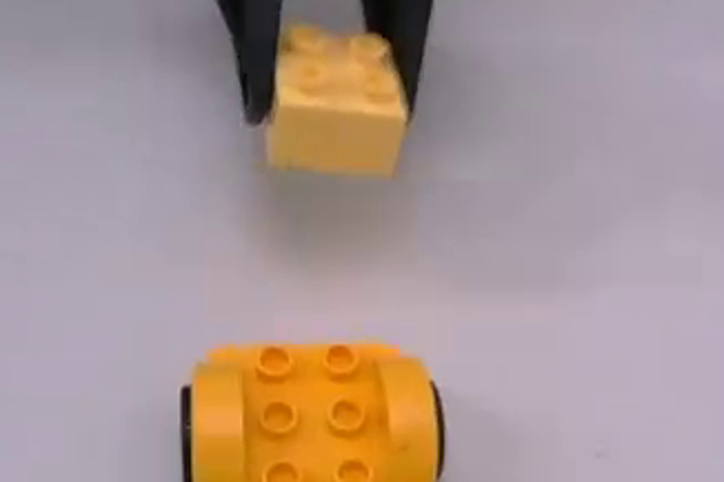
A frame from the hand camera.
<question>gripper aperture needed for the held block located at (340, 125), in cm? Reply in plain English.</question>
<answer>The span of the held block located at (340, 125) from edge to edge is 3.2 cm.</answer>
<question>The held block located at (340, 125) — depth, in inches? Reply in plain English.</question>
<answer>Measured from the camera, the held block located at (340, 125) is 8.3 in away.</answer>
